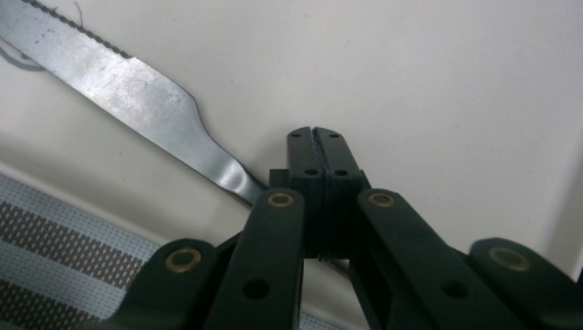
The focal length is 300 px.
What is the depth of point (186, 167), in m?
0.102
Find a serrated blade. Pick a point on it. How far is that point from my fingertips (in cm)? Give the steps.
Where the fingertips would meet: pixel (318, 170), depth: about 11.2 cm
Serrated blade: pixel (117, 83), depth: about 10.0 cm
Forward = object depth - fingertip depth = 10.0 - 11.2 = -1.2 cm
Right of the fingertips: about -6.9 cm
Down from the fingertips: about -3.0 cm
Total distance = sqrt(forward^2 + right^2 + down^2) = sqrt((-1.2)^2 + (-6.9)^2 + (-3.0)^2) = 7.6 cm
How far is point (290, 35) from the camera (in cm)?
11.0
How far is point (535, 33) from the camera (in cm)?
12.7
